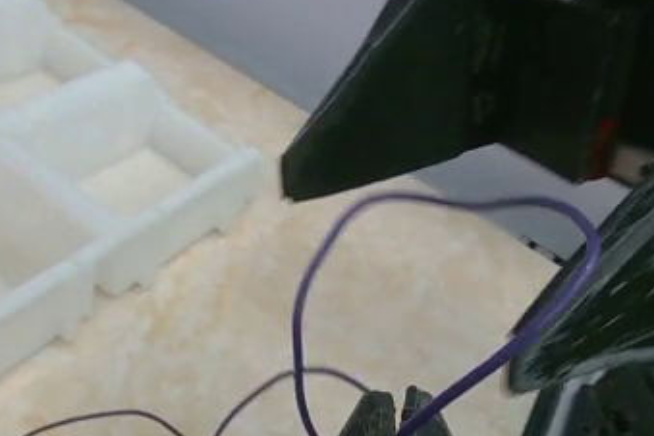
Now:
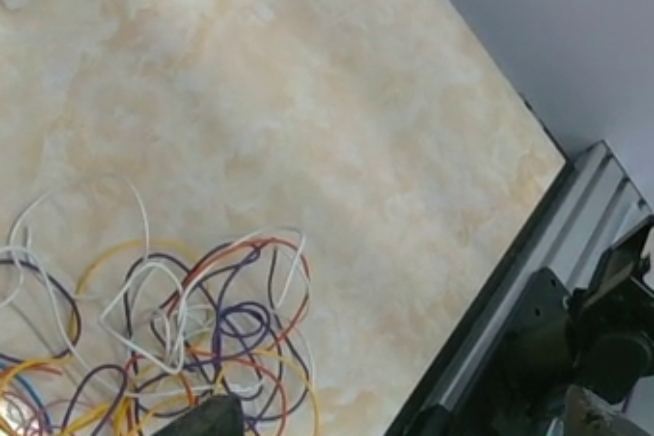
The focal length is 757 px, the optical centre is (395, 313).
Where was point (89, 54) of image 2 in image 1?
[134, 351]
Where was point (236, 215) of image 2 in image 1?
out of view
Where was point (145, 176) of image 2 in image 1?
[197, 431]
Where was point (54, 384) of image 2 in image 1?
out of view
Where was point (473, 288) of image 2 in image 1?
[517, 426]
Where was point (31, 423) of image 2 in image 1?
out of view
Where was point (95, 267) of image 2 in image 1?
out of view
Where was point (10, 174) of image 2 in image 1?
out of view
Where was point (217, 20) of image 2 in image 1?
[229, 285]
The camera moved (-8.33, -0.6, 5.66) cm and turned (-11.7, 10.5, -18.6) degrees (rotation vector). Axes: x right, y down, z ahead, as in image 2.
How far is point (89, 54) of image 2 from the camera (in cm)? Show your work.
Match in image 1: (134, 351)
Lens distortion: small
With the camera's turn undone = (134, 351) rotated by (11.7, -10.5, 18.6) degrees = (-12, 75)
Disparity in x = -12 − 89 = -101 px
Pixels from centre = -12 − 395 = -407 px
Depth = (focal length × move right − pixels from centre × move ahead) ÷ disparity = (757 × (-8.33) − (-407) × 5.66) ÷ (-101) = (-6305.81 − (-2303.62)) ÷ (-101) = -4002.19 ÷ (-101) = 39.6 cm
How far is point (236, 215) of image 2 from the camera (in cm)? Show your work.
Match in image 1: out of view, so can't triangulate
Depth by eye ≈ 43.2 cm
